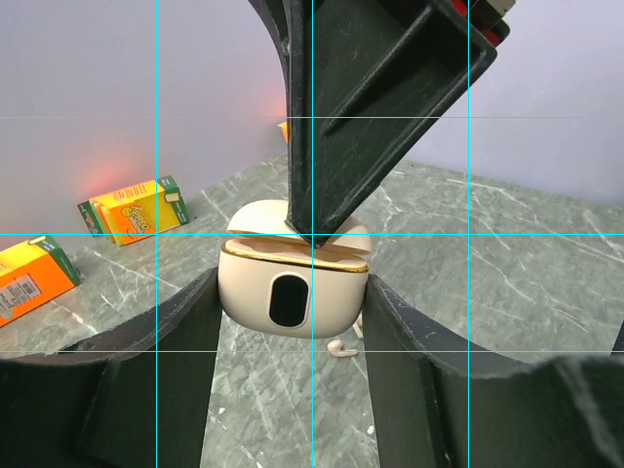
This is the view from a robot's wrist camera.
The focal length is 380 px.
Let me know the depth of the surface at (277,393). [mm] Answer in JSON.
{"value_mm": 375}
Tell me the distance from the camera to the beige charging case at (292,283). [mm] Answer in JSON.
{"value_mm": 127}
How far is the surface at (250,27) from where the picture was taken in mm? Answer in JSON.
{"value_mm": 745}
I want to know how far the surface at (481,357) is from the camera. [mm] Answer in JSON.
{"value_mm": 73}
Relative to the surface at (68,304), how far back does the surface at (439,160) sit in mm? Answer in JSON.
{"value_mm": 266}
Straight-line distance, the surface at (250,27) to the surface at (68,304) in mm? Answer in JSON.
{"value_mm": 593}
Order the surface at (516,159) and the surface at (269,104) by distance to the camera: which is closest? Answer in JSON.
{"value": "surface at (516,159)"}
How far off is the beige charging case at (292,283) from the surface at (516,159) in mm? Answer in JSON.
{"value_mm": 690}
